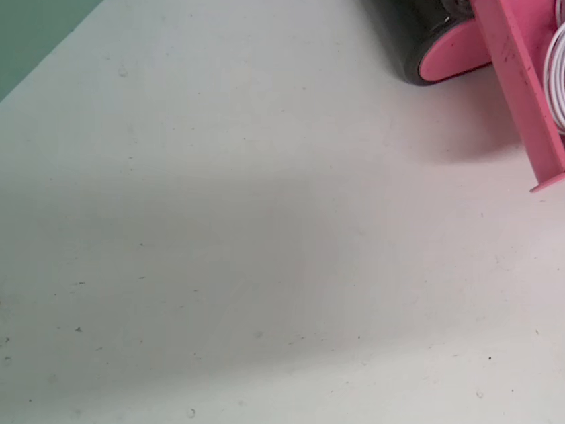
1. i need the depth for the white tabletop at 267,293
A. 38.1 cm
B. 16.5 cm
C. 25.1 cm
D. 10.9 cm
C
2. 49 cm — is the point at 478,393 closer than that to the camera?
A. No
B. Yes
B
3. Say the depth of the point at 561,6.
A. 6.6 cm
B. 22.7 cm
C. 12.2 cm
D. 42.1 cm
B
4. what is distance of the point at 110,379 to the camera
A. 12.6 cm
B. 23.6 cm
B
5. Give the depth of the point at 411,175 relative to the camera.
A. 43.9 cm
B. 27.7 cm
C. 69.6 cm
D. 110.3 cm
B
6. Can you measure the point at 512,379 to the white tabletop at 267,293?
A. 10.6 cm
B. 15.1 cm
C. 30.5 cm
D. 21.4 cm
B
